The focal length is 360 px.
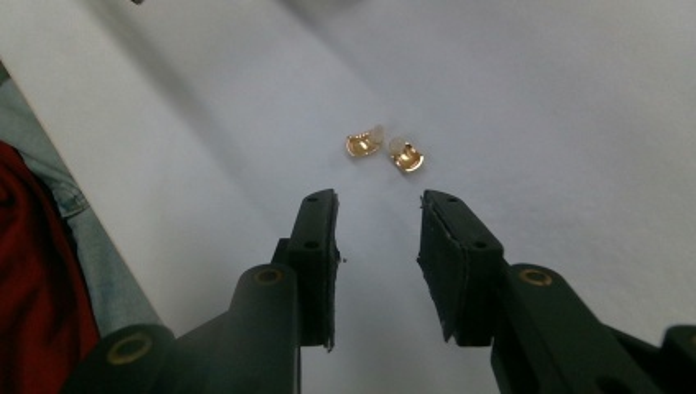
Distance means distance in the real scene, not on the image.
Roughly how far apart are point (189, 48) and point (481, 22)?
133 mm

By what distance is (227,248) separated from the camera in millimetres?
155

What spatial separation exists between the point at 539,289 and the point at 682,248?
105 millimetres

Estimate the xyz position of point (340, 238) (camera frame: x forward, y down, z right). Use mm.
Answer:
(147, 17, -3)

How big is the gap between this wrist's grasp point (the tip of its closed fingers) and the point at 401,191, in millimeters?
37

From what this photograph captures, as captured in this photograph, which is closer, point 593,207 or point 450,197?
point 450,197

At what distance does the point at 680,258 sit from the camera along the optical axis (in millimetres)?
127

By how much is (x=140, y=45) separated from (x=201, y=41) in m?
0.03

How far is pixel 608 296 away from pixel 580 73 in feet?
0.28

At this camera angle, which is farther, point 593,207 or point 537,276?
point 593,207

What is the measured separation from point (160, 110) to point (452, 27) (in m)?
0.14

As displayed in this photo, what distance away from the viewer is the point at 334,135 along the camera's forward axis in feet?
0.50

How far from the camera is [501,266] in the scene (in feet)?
0.24

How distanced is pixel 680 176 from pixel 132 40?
243 millimetres

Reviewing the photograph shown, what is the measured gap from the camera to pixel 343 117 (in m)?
0.15

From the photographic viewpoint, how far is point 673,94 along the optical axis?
5.26 inches

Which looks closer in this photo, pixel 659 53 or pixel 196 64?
pixel 659 53

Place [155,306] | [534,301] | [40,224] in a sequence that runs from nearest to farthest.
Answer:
[534,301] → [155,306] → [40,224]

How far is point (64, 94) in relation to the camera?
0.585 ft

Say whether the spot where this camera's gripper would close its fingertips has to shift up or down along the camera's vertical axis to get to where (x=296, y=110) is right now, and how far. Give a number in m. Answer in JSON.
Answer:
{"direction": "up", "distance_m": 0.044}

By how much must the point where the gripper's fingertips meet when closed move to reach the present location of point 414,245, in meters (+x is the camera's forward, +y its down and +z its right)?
(0.030, 0.013, 0.018)

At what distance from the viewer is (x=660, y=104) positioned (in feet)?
0.44

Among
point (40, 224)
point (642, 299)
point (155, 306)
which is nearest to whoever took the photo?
point (642, 299)

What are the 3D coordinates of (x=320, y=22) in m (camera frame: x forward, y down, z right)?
(0.160, -0.079, -0.012)

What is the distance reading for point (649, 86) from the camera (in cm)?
13.5

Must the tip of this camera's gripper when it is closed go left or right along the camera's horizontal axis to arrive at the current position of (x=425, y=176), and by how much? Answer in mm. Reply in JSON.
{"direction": "right", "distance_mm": 23}

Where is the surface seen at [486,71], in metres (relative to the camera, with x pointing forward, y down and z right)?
(0.146, -0.051, 0.057)
